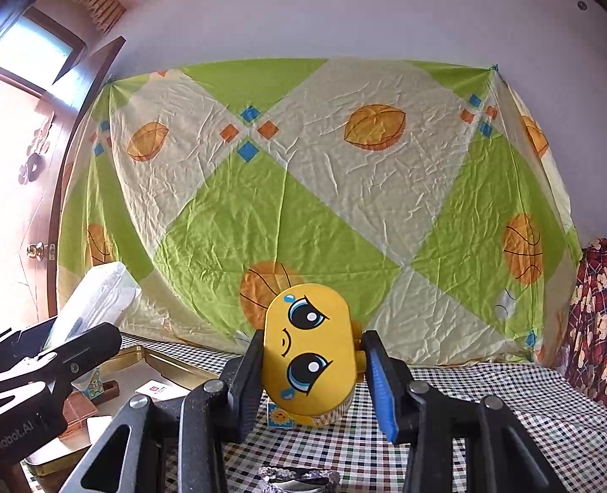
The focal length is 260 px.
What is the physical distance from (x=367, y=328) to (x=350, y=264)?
12.5 centimetres

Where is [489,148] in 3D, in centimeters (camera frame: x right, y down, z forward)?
(43.0, -24.4, 46.4)

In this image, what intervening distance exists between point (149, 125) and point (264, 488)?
0.778m

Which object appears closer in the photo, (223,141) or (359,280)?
(359,280)

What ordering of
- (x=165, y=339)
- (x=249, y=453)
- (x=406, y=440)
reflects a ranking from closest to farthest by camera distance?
(x=406, y=440) < (x=249, y=453) < (x=165, y=339)

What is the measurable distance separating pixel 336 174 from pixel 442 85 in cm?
39.4

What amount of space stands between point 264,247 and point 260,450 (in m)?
0.355

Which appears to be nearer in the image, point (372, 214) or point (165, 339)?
point (372, 214)

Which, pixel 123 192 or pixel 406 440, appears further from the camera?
pixel 123 192

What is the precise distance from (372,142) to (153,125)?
0.556m

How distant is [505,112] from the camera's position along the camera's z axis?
18.35 inches

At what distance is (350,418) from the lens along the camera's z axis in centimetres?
29.1

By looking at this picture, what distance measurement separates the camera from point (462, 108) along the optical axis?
0.486 m

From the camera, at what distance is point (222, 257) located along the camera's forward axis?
0.503 meters

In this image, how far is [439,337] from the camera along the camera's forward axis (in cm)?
43.9

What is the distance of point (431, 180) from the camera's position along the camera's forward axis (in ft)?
1.557

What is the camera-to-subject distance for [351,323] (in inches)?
4.14

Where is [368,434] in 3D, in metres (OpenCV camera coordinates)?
(0.077, 0.227, 0.247)

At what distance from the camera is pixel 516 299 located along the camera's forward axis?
1.366 ft

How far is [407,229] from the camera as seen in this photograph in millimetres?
470

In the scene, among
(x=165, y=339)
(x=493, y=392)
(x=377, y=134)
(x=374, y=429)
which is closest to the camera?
(x=374, y=429)

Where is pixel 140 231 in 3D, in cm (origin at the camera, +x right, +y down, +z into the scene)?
(-39.2, -4.4, 53.9)

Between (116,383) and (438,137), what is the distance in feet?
2.455
